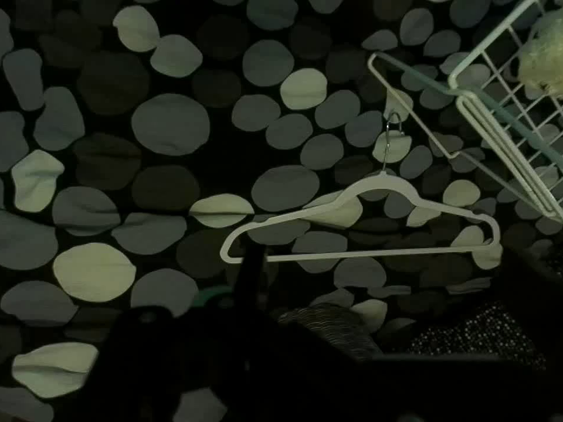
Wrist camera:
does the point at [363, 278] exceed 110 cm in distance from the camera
Nope
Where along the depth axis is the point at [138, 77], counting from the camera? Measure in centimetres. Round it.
49 cm
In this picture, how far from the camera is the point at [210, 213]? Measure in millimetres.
572 mm
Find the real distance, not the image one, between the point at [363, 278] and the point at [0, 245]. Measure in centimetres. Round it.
51 cm
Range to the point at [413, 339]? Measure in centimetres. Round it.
73 cm
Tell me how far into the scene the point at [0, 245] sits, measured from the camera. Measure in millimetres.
570 mm
